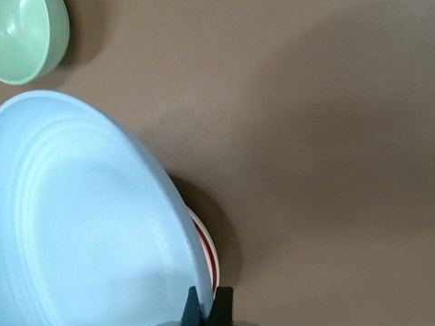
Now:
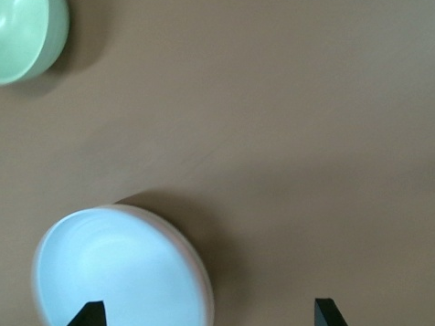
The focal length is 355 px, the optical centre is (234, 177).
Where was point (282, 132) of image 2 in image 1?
[269, 108]
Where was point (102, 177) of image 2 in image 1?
hidden
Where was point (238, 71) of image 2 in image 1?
[225, 54]
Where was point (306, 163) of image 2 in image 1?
[293, 134]
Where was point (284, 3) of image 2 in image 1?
out of view
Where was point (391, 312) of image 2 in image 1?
[378, 264]
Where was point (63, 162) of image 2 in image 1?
hidden
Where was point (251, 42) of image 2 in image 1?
[234, 25]
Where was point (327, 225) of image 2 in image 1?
[316, 189]
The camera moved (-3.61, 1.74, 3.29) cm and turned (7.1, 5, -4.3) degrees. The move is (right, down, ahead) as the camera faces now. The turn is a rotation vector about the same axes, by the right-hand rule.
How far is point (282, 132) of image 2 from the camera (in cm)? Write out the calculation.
In image 1: (269, 108)
Lens distortion: small
Corrected for the turn = (269, 108) rotated by (-7.1, -5, 4.3) degrees = (241, 155)
Parallax in x = 241 - 282 = -41 px
Pixels from centre = 241 - 234 = 7 px
Depth = (focal length * move right - pixels from centre * move ahead) / parallax = (355 * (-3.61) - 7 * 3.29) / (-41) = (-1281.55 - 23.03) / (-41) = -1304.58 / (-41) = 31.8 cm
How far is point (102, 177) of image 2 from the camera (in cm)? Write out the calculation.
In image 1: hidden, so can't triangulate
Depth: about 37.6 cm
